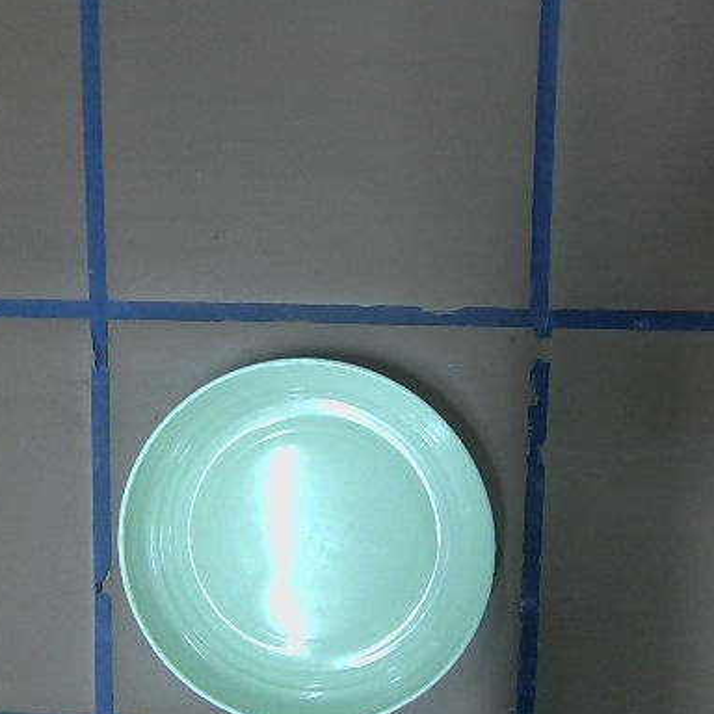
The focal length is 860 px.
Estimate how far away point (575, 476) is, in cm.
47.1
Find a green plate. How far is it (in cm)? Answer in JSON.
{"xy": [309, 538], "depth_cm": 47.9}
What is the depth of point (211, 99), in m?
0.456
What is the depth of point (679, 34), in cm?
43.9
